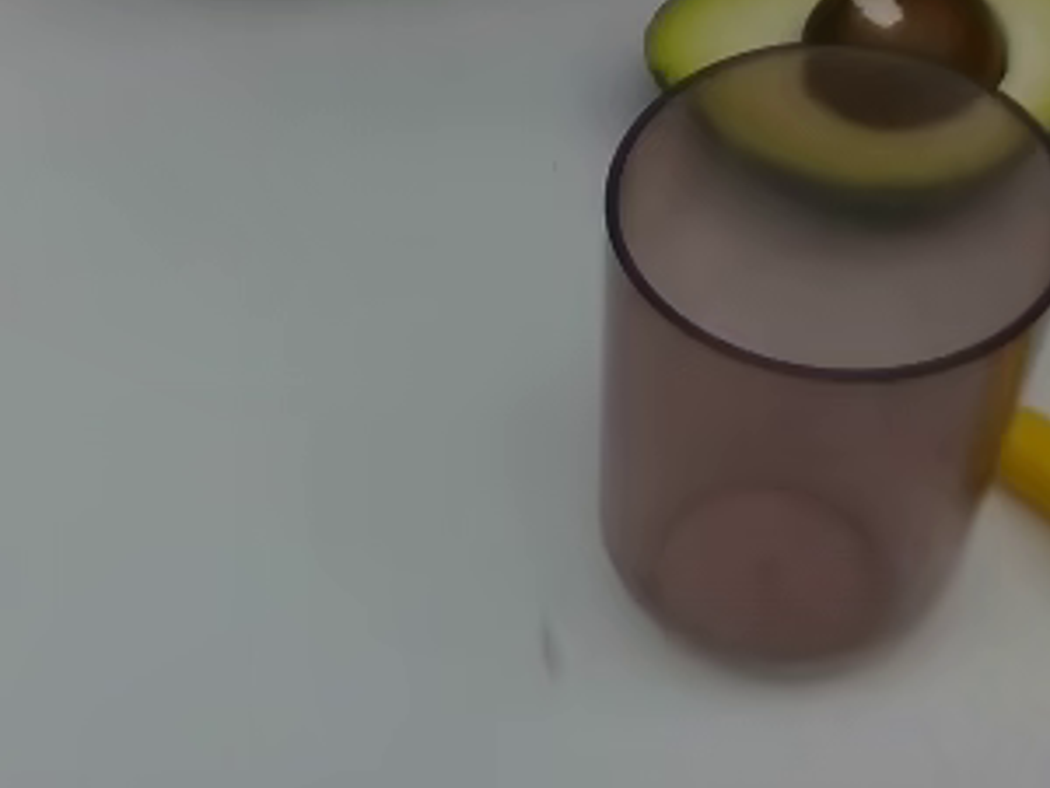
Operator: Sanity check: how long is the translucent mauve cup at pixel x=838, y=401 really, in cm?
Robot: 10.4
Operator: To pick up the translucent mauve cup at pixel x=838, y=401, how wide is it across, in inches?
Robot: 2.4
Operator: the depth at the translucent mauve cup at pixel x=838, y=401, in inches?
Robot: 11.8
